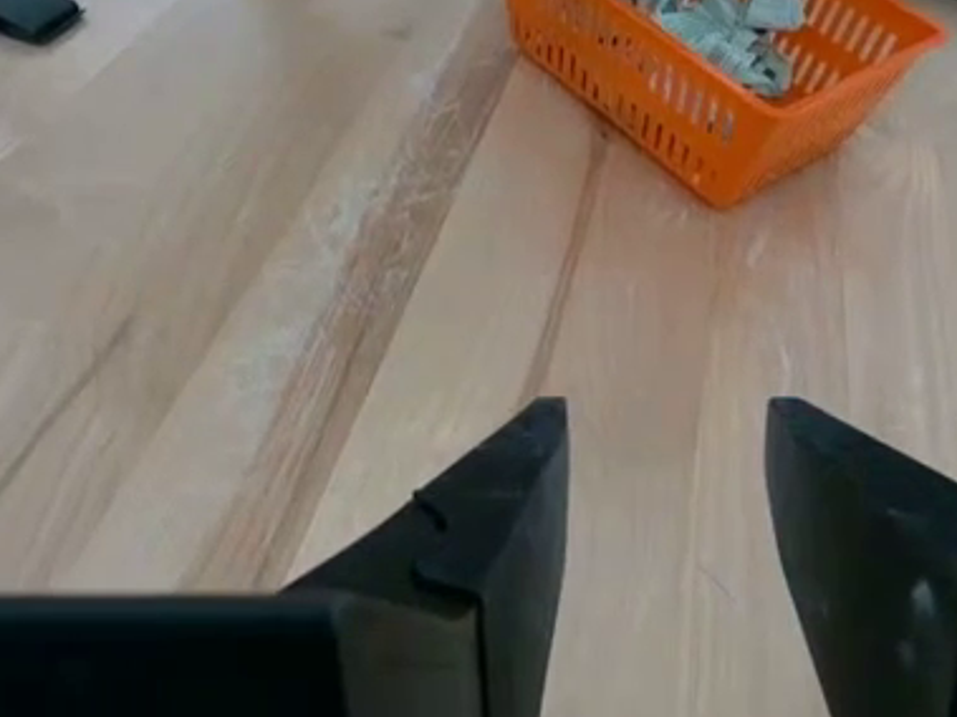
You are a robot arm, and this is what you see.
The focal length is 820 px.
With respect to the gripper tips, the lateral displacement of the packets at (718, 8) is 2 inches to the right.
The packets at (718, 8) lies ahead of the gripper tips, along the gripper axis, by 11 inches.
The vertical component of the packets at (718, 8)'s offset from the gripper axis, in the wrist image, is 2 inches up.
